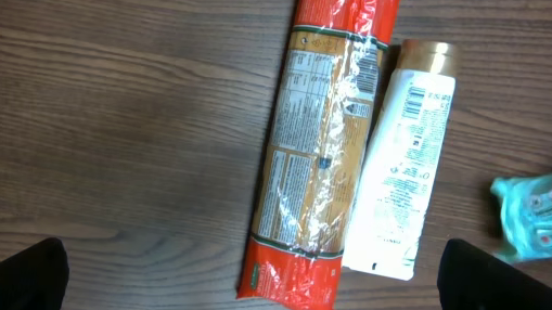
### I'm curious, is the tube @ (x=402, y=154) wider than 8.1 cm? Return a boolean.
false

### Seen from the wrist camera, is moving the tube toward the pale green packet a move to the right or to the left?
right

